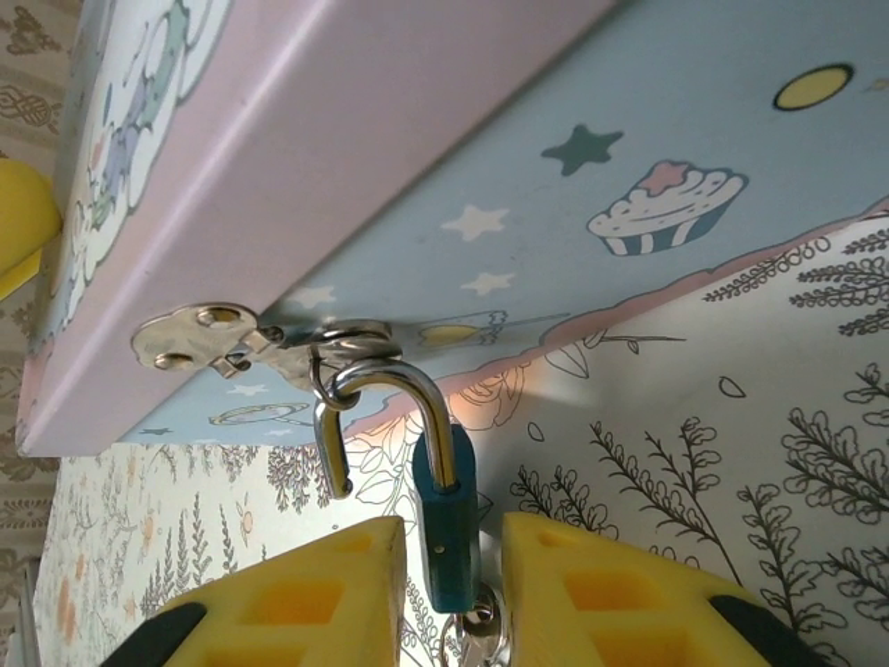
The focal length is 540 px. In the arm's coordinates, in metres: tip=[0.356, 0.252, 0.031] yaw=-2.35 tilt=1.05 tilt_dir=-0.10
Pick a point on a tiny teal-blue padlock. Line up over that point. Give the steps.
Tiny teal-blue padlock: pixel (445, 535)
Going straight down, the gripper lands at: (455, 539)
Error right in the picture ≈ -0.001 m
Error up in the picture ≈ 0.001 m
Picture right, in the arm's axes = (cos(yaw), sin(yaw)) = (cos(-2.35), sin(-2.35)) = (-0.703, -0.711)
Picture up, in the arm's axes = (-sin(yaw), cos(yaw)) = (0.711, -0.703)
Move = error right × picture right + error up × picture up = -0.001 × (-0.703, -0.711) + 0.001 × (0.711, -0.703) = (0.001, 0.000) m
Target = tip + move = (0.356, 0.252) + (0.001, 0.000) = (0.357, 0.252) m
Length of the move = √(0.001² + 0.000²) = 0.001 m
Lined up before the move (within 0.02 m)? 0.001 < 0.02, so yes
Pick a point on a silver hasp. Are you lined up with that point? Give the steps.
Silver hasp: pixel (209, 338)
Going straight down, the gripper lands at: (455, 539)
Error right in the picture ≈ 0.001 m
Error up in the picture ≈ 0.028 m
Picture right, in the arm's axes = (cos(yaw), sin(yaw)) = (cos(-2.35), sin(-2.35)) = (-0.703, -0.711)
Picture up, in the arm's axes = (-sin(yaw), cos(yaw)) = (0.711, -0.703)
Move = error right × picture right + error up × picture up = 0.001 × (-0.703, -0.711) + 0.028 × (0.711, -0.703) = (0.019, -0.020) m
Target = tip + move = (0.356, 0.252) + (0.019, -0.020) = (0.375, 0.232) m
Length of the move = √(0.019² + (-0.020)²) = 0.028 m
Lined up (within 0.02 m)? 0.028 ≥ 0.02, so no
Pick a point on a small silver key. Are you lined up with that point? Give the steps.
Small silver key: pixel (482, 632)
Going straight down, the gripper lands at: (455, 539)
Error right in the picture ≈ -0.012 m (as if seen from straight overhead; perspective puts the point's pixel right of the landing spot)
Error up in the picture ≈ -0.019 m
Picture right, in the arm's axes = (cos(yaw), sin(yaw)) = (cos(-2.35), sin(-2.35)) = (-0.703, -0.711)
Picture up, in the arm's axes = (-sin(yaw), cos(yaw)) = (0.711, -0.703)
Move = error right × picture right + error up × picture up = -0.012 × (-0.703, -0.711) + (-0.019) × (0.711, -0.703) = (-0.005, 0.022) m
Target = tip + move = (0.356, 0.252) + (-0.005, 0.022) = (0.351, 0.274) m
Length of the move = √((-0.005)² + 0.022²) = 0.023 m
Lined up (within 0.02 m)? 0.023 ≥ 0.02, so no
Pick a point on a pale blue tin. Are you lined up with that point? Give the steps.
Pale blue tin: pixel (667, 125)
Going straight down, the gripper lands at: (455, 539)
Error right in the picture ≈ 0.056 m
Error up in the picture ≈ 0.039 m
Picture right, in the arm's axes = (cos(yaw), sin(yaw)) = (cos(-2.35), sin(-2.35)) = (-0.703, -0.711)
Picture up, in the arm's axes = (-sin(yaw), cos(yaw)) = (0.711, -0.703)
Move = error right × picture right + error up × picture up = 0.056 × (-0.703, -0.711) + 0.039 × (0.711, -0.703) = (-0.012, -0.067) m
Target = tip + move = (0.356, 0.252) + (-0.012, -0.067) = (0.344, 0.185) m
Length of the move = √((-0.012)² + (-0.067)²) = 0.068 m
Lined up (within 0.02 m)? 0.068 ≥ 0.02, so no
